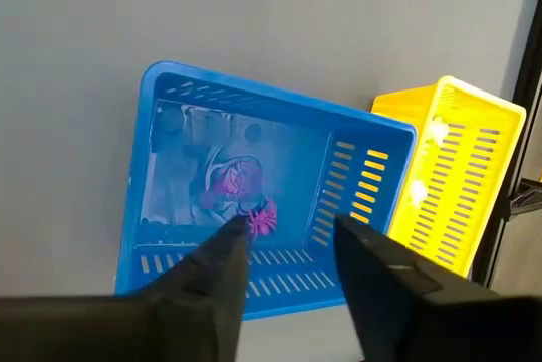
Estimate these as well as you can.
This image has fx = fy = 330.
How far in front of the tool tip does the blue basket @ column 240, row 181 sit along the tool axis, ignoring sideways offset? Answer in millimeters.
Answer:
96 millimeters.
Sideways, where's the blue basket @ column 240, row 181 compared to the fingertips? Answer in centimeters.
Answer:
2.2 centimeters to the left.
